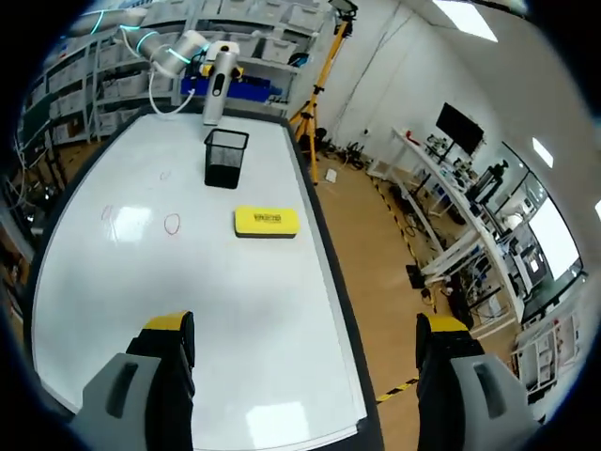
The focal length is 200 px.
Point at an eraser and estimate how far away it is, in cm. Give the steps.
Pixel: (267, 222)
Edge pixels: (235, 221), (299, 221)
Span in the image = 299 − 235 = 64 px
True span ≈ 11.0 cm
Depth = focal length × true span ÷ span in the image = 200 × 11.0 ÷ 64 = 34.4 cm
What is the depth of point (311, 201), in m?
0.442
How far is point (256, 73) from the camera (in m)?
1.620
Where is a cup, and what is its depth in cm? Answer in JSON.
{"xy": [225, 158], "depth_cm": 32.3}
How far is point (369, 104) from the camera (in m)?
2.227
